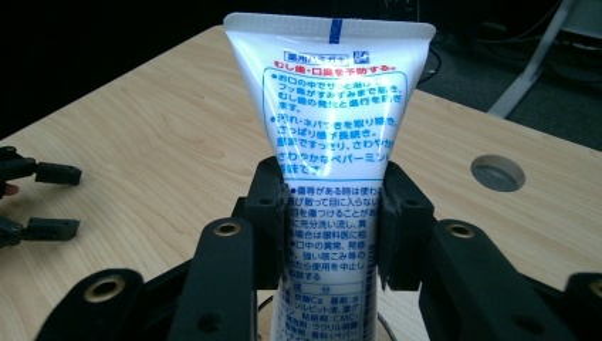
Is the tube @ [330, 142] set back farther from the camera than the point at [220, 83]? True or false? false
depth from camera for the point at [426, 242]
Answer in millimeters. about 76mm
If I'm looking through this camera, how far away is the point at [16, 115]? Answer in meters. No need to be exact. about 0.61m
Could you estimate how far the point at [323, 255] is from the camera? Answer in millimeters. about 86mm
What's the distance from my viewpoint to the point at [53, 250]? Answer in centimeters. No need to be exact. about 30cm
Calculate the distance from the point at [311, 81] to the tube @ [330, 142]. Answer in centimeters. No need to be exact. about 2cm
